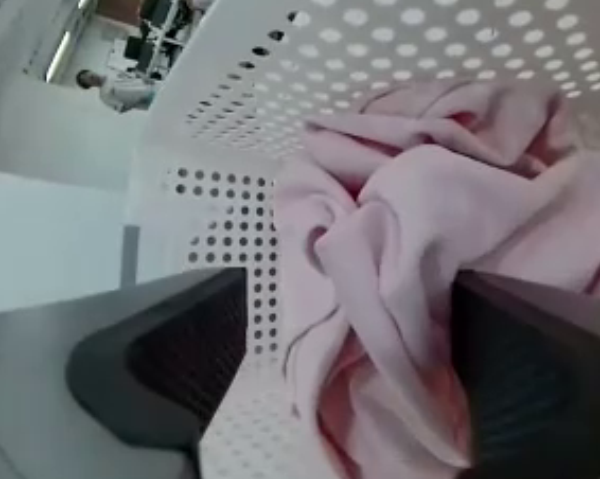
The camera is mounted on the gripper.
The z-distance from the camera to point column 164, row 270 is 0.31 m.
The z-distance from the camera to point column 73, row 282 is 0.99 m.
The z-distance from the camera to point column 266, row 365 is 0.34 m.
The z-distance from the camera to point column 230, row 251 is 0.34 m.
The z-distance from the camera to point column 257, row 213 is 0.34 m.
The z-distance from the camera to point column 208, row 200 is 0.32 m.
